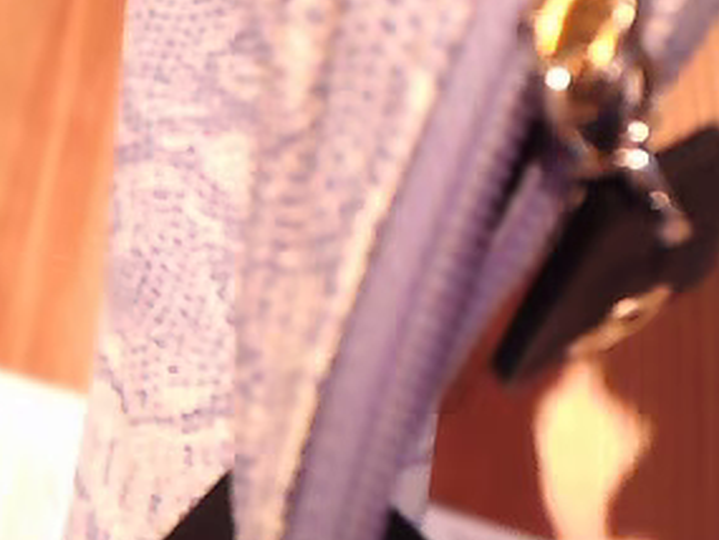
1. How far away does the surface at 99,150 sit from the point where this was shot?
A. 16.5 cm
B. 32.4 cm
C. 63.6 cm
B
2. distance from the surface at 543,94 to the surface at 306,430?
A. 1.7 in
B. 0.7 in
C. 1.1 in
C
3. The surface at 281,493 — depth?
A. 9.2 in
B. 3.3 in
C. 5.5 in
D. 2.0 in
B
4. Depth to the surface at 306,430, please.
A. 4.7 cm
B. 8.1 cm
B
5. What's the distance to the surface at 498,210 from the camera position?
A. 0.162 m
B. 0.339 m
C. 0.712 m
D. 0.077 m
D
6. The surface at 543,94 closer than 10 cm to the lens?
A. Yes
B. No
A
